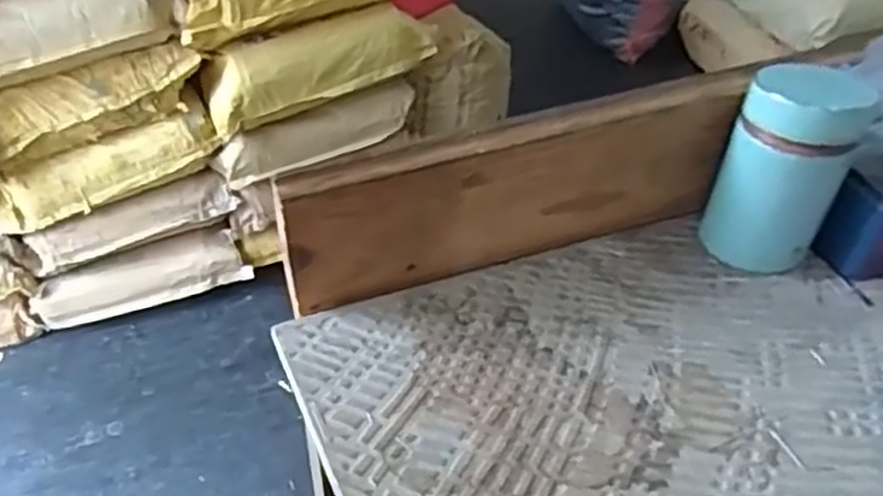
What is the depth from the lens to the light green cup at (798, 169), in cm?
47.9
